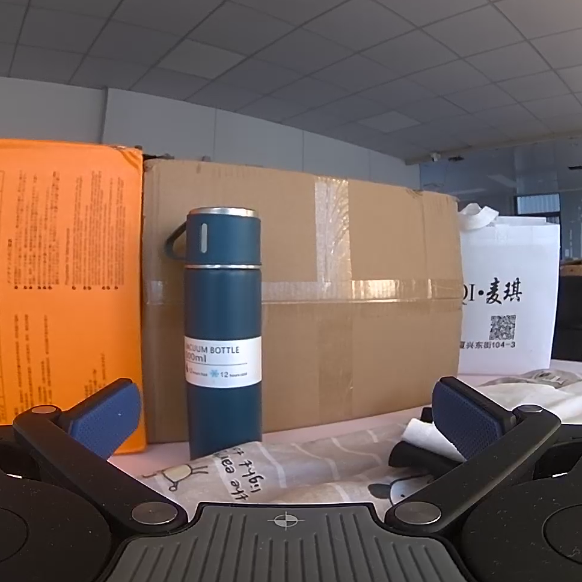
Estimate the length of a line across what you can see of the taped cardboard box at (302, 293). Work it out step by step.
Real size ≈ 27.7 cm
Edges: (302, 173), (303, 426)
Apparent size = √((303 - 302)² + (426 - 173)²) = 253 px
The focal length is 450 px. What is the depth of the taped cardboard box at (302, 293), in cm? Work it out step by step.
Depth = focal length × real size / apparent size = 450 × 27.7 / 253 = 49.3 cm
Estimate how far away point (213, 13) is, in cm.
262.4
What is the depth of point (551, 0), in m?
2.098
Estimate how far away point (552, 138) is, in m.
4.510
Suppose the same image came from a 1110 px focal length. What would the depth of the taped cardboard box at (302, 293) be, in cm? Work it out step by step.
Depth = focal length × real size / apparent size = 1110 × 27.7 / 253 = 121.5 cm
